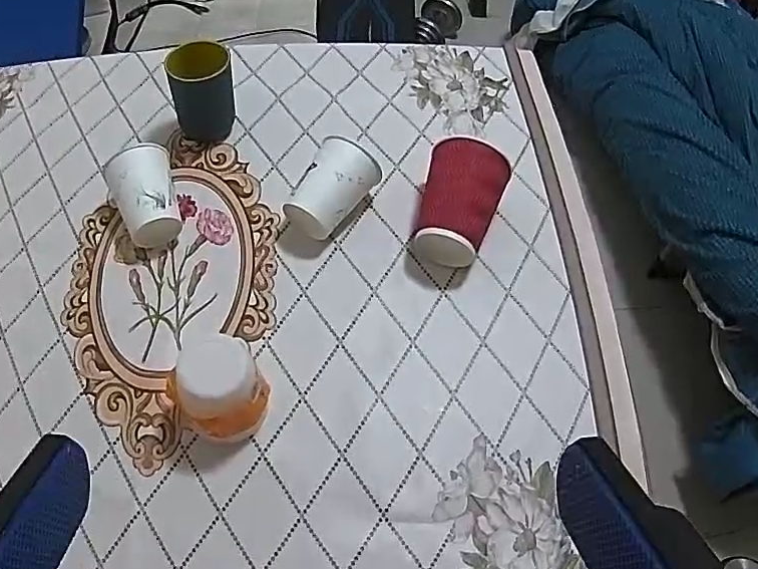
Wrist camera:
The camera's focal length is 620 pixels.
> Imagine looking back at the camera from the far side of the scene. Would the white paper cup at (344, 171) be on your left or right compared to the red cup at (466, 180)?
right
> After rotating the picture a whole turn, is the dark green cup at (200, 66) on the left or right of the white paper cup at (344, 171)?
left
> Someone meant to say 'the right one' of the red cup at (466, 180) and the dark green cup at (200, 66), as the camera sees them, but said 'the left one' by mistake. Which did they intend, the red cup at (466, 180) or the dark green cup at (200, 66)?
the red cup
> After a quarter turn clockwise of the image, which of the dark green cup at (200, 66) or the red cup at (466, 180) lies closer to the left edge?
the red cup
